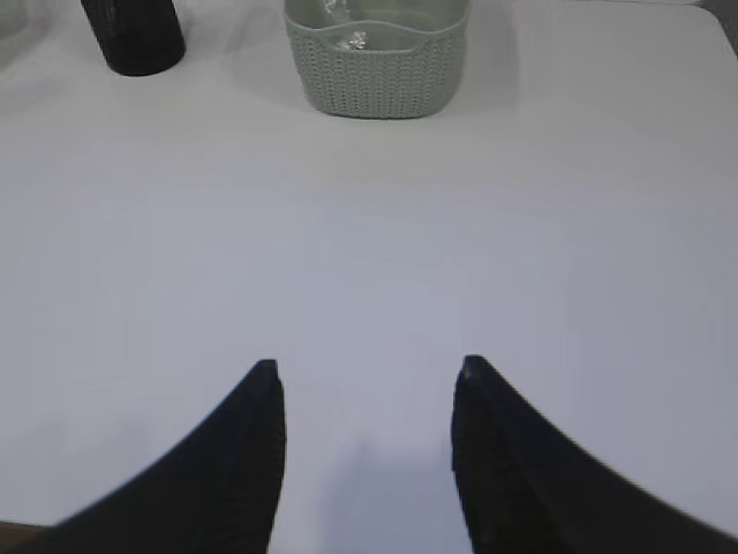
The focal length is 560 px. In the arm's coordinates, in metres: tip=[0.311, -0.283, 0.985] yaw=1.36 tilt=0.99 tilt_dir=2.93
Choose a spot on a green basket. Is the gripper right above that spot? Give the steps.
Green basket: at (375, 75)
Spot straight below the gripper: (359, 521)
Offset right in the picture ≈ 0.015 m
Offset up in the picture ≈ 0.327 m
Picture right, in the arm's axes = (cos(yaw), sin(yaw)) = (cos(1.36), sin(1.36)) = (0.209, 0.978)
Picture up, in the arm's axes = (-sin(yaw), cos(yaw)) = (-0.978, 0.209)
Move = offset right × picture right + offset up × picture up = 0.015 × (0.209, 0.978) + 0.327 × (-0.978, 0.209) = (-0.317, 0.083) m
Target = tip + move = (0.311, -0.283) + (-0.317, 0.083) = (-0.006, -0.200) m
Length of the move = √((-0.317)² + 0.083²) = 0.328 m
Lined up (within 0.02 m)? 0.328 ≥ 0.02, so no
